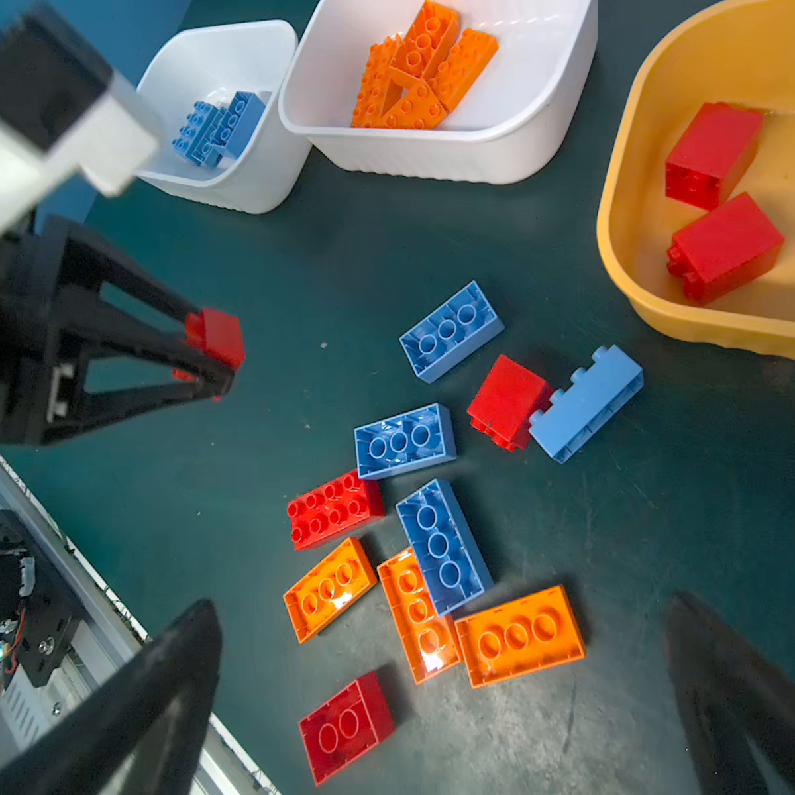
- how far between the small red plastic brick seen at (215, 337) and the loose brick seen at (519, 637)
[a] 22 cm [b] 10 cm [c] 5 cm
- [a] 22 cm
- What's the biggest dimension of the loose brick?
[a] 10 cm [b] 7 cm
- [b] 7 cm
- Tell me how far into the scene the loose brick sits, measured from the camera.
[a] 41 cm [b] 24 cm
- [b] 24 cm
